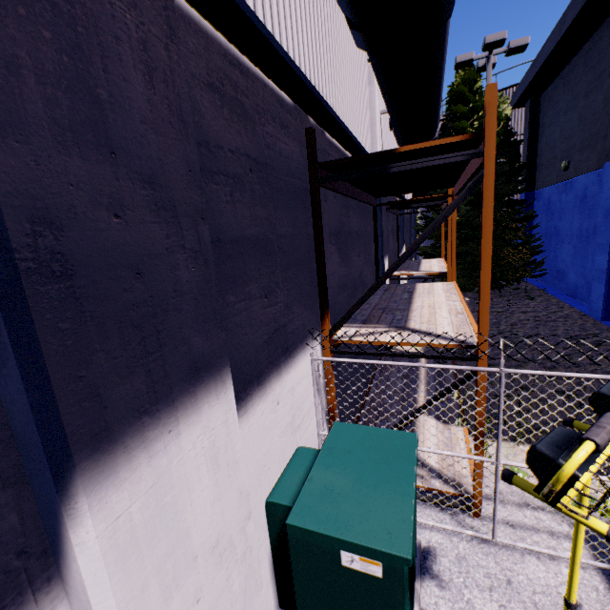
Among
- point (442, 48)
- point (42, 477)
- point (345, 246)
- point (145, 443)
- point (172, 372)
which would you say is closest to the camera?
point (42, 477)

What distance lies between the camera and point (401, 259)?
11.4ft

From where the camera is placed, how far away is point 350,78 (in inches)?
225

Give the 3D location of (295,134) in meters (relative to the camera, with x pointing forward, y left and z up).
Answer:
(3.35, 0.10, 1.87)

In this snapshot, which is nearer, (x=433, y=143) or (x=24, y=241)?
(x=24, y=241)

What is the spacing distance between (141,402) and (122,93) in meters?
1.26

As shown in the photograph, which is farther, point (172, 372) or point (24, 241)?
point (172, 372)

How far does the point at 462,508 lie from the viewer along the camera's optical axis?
12.6 ft

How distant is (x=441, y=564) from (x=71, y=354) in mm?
4178

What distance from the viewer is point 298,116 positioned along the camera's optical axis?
343cm

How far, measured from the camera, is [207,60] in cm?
201

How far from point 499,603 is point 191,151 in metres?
4.62

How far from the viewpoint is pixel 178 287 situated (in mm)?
1491

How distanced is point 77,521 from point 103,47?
1746 millimetres

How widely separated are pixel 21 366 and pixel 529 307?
50.5 feet

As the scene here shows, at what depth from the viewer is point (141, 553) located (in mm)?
1293

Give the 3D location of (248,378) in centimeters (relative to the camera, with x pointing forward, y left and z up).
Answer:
(245, 45, -59)

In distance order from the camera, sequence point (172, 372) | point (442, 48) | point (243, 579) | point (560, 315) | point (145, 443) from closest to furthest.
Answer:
point (145, 443)
point (172, 372)
point (243, 579)
point (442, 48)
point (560, 315)

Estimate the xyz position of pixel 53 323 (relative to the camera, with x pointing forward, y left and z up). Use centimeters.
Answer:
(99, 82, -6)

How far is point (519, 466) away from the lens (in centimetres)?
313

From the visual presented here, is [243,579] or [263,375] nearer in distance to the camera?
[243,579]

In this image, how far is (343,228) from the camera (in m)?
5.21

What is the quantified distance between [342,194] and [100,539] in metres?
4.73
